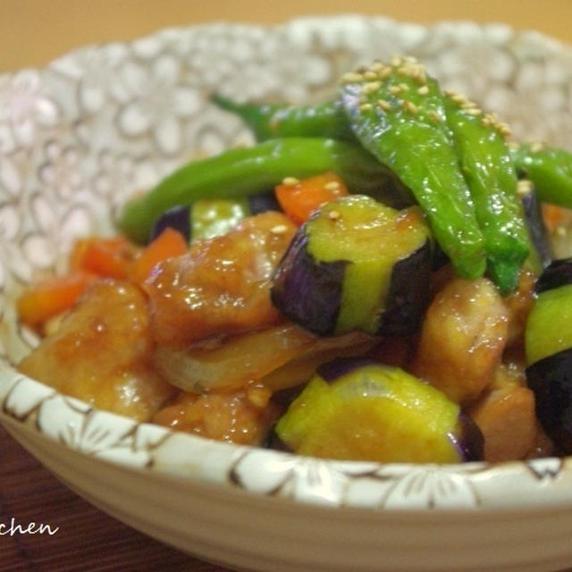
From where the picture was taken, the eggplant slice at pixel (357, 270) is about 29 centimeters away.
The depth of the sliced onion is 30 centimeters.
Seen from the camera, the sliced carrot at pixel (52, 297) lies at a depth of 37 centimeters.
